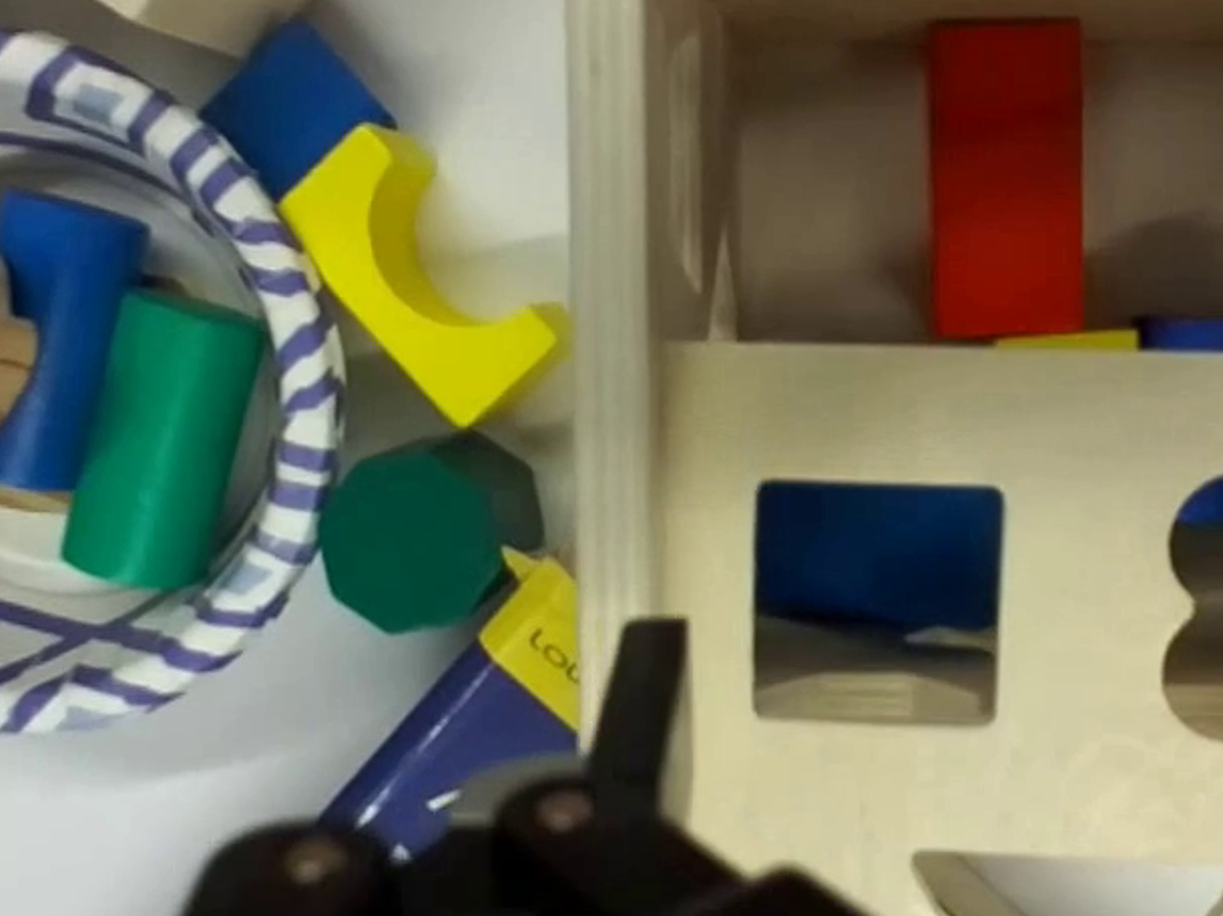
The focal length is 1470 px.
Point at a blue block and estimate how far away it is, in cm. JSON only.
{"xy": [294, 101], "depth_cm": 30.1}
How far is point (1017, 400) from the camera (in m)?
0.192
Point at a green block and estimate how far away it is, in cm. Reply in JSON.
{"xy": [436, 503], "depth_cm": 29.4}
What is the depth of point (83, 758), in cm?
35.5
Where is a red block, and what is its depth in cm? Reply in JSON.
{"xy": [1007, 67], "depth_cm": 27.2}
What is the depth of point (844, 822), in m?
0.202
